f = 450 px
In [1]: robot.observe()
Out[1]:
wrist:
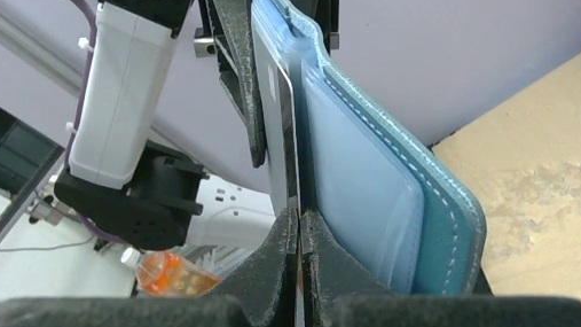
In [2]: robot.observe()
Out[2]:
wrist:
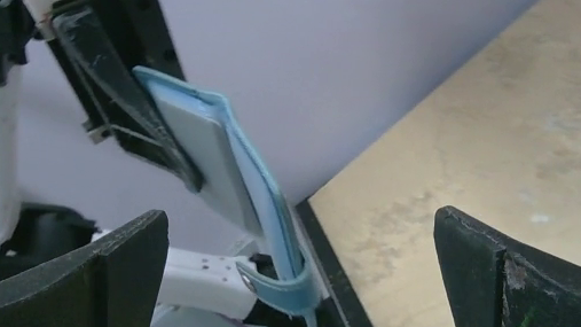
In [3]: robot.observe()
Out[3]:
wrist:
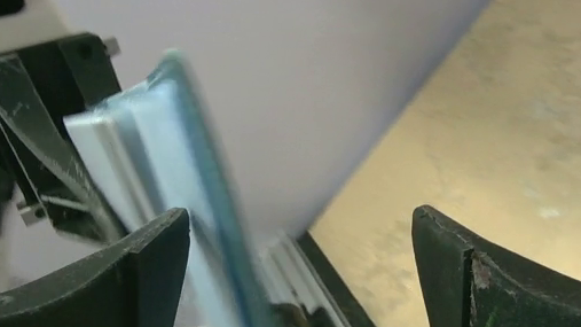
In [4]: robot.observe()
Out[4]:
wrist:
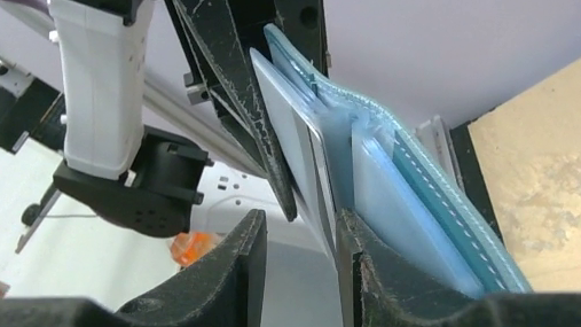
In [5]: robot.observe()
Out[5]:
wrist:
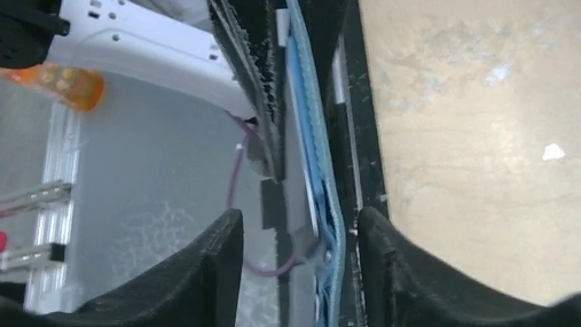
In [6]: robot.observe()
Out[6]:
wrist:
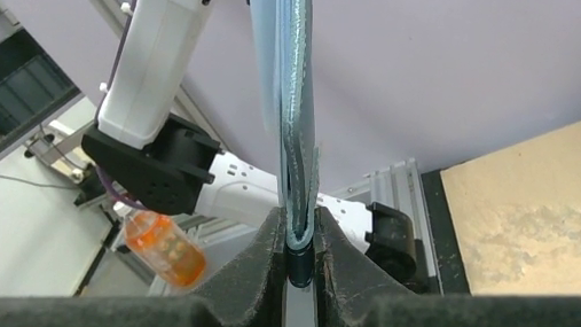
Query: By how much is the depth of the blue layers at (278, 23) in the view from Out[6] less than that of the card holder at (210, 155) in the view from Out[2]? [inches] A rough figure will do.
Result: 4 inches
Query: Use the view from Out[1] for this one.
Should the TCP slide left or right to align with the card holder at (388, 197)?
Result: Right
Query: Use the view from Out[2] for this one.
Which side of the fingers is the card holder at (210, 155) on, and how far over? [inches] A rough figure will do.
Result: Left 2 inches
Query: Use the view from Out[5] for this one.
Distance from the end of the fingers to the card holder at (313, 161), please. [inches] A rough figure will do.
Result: 1 inch
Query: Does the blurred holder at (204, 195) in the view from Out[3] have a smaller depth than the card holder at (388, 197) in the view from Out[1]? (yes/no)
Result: No
